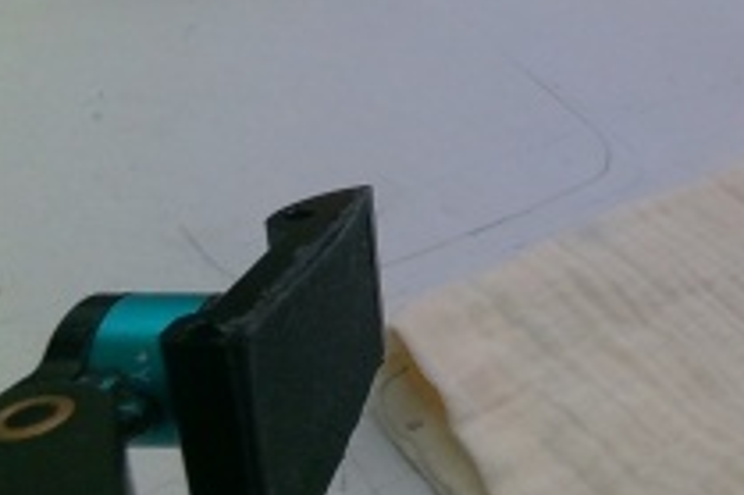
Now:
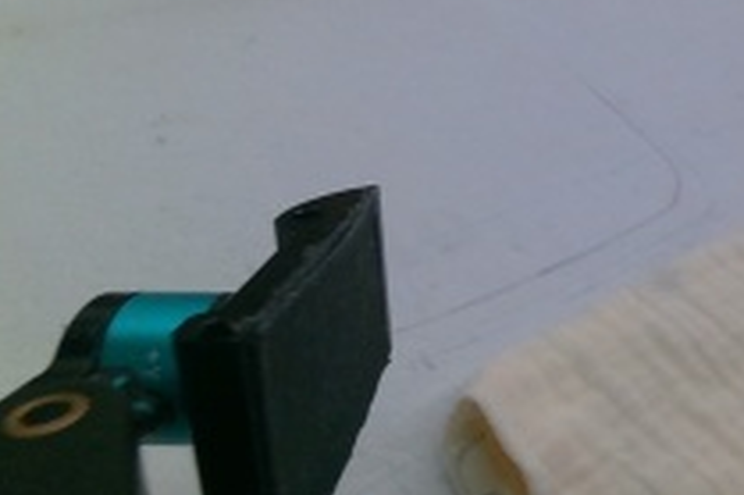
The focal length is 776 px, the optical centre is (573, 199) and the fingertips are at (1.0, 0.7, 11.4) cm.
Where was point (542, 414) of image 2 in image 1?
[463, 347]
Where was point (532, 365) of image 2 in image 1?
[454, 303]
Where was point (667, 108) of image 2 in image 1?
[600, 89]
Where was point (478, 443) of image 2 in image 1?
[401, 374]
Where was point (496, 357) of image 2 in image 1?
[419, 295]
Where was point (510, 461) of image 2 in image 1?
[430, 387]
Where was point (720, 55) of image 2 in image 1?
[655, 43]
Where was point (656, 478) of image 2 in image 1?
[575, 405]
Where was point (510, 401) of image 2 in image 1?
[431, 334]
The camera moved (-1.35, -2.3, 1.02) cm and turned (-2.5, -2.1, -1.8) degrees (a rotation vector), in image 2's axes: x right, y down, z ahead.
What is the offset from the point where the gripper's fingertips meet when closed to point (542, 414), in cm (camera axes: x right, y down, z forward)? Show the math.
Match in image 1: (463, 347)
Lens distortion: small
Without the rotation = (463, 347) rotated by (2.5, 2.1, 1.8) degrees = (489, 309)
Disparity in y = 309 − 414 = -105 px
Pixels from centre = 309 − 199 = 110 px
Depth = (focal length × move down − pixels from centre × move ahead) / disparity = (776 × (-2.3) − 110 × 1.02) / (-105) = (-1784.8 − 112.2) / (-105) = -1897 / (-105) = 18.1 cm
Right of the camera = (x − centre x) × depth / focal length = (542 − 573) × 18.1 / 776 = -0.7 cm
Down from the camera = (y − centre y) × depth / focal length = (414 − 199) × 18.1 / 776 = 5.0 cm
From the fingertips = (right, down, depth) − fingertips = (-0.7, 5.0, 18.1) − (1.0, 0.7, 11.4) = (-1.7, 4.3, 6.7) cm
If I closed now, would that point be between the fingertips? no
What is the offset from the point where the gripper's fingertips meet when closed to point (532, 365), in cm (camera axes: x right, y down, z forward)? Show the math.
Match in image 1: (454, 303)
Lens distortion: small
Without the rotation = (454, 303) rotated by (2.5, 2.1, 1.8) degrees = (481, 265)
Disparity in y = 265 − 365 = -100 px
Pixels from centre = 265 − 199 = 66 px
Depth = (focal length × move down − pixels from centre × move ahead) / disparity = (776 × (-2.3) − 66 × 1.02) / (-100) = (-1784.8 − 67.32) / (-100) = -1852.12 / (-100) = 18.5 cm
Right of the camera = (x − centre x) × depth / focal length = (532 − 573) × 18.5 / 776 = -1.0 cm
Down from the camera = (y − centre y) × depth / focal length = (365 − 199) × 18.5 / 776 = 4.0 cm
From the fingertips = (right, down, depth) − fingertips = (-1.0, 4.0, 18.5) − (1.0, 0.7, 11.4) = (-2.0, 3.3, 7.1) cm
If I closed now, would that point be between the fingertips? no
